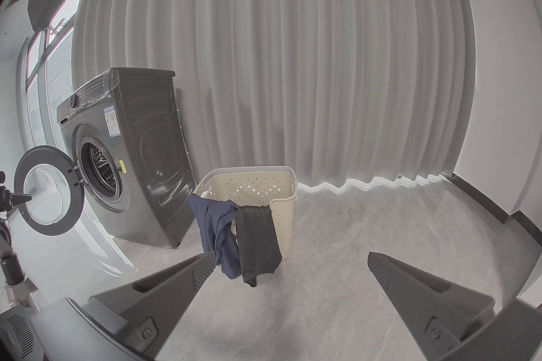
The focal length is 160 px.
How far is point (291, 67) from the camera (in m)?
0.806
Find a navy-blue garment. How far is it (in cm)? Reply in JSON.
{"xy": [214, 226], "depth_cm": 48.5}
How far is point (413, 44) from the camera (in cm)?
71.0
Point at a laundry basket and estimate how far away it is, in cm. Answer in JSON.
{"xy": [262, 188], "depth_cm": 76.6}
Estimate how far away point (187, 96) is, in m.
0.842
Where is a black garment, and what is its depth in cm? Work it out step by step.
Location: (256, 239)
Edges: (238, 248), (278, 241)
Size in pixels = sqrt((278 - 238)**2 + (248 - 241)**2) = 41 px
True size ~ 13.9 cm
Distance from the camera = focal length * true size / size in pixels = 160 * 13.9 / 41 = 54.2 cm
